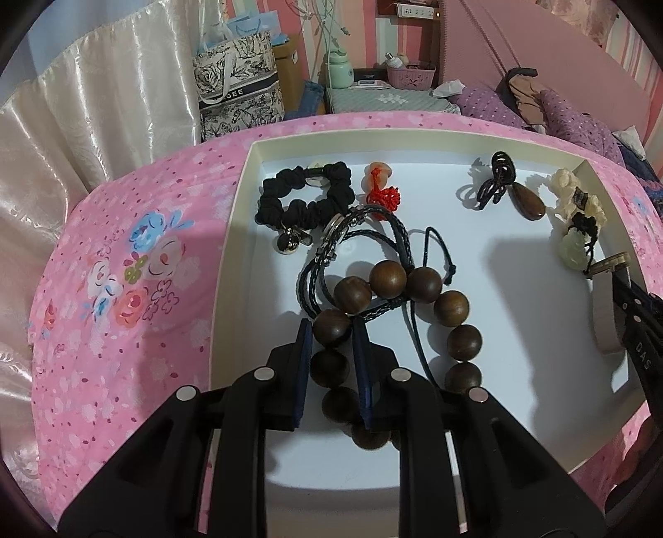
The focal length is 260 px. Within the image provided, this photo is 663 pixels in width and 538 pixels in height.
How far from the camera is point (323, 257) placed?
0.143 m

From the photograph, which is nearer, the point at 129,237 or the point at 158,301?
the point at 158,301

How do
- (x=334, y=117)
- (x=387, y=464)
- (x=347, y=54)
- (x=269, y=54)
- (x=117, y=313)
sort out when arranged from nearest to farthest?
(x=387, y=464), (x=117, y=313), (x=334, y=117), (x=269, y=54), (x=347, y=54)

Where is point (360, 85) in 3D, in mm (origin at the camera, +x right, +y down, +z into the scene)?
(115, -706, 833)

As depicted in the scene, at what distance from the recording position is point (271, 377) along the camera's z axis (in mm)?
74

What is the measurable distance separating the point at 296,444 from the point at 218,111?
0.762 meters

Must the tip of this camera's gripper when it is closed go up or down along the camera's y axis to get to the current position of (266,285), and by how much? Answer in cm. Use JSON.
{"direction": "up", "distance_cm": 2.2}

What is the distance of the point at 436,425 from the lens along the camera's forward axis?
2.06 inches

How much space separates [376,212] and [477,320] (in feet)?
0.296

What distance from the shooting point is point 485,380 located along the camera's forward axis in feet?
0.377

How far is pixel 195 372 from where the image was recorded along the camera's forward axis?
13.1 cm

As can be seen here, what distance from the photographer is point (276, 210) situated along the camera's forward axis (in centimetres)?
16.1

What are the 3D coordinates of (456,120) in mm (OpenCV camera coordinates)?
(123, -142, 202)

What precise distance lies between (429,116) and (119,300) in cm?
31.8

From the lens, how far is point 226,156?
0.210 m

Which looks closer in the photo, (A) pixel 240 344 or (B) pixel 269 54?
(A) pixel 240 344

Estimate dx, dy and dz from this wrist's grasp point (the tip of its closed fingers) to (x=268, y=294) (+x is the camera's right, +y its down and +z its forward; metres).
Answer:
(-0.037, -0.017, 0.019)

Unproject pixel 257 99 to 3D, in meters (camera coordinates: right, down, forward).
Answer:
(-0.200, -0.450, 0.576)

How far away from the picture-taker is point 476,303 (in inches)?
5.34

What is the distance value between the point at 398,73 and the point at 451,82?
20.6 cm

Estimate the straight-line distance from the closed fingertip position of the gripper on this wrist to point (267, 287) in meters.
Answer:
0.049

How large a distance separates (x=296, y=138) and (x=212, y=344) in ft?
0.474

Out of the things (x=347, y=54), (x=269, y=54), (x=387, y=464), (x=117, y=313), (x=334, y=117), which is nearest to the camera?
(x=387, y=464)

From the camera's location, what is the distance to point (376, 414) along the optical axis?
2.48 inches

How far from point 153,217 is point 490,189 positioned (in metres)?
0.272

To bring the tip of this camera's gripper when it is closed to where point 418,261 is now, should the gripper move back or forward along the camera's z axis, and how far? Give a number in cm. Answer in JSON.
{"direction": "forward", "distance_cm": 2.0}

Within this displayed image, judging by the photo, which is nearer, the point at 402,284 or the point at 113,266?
the point at 402,284
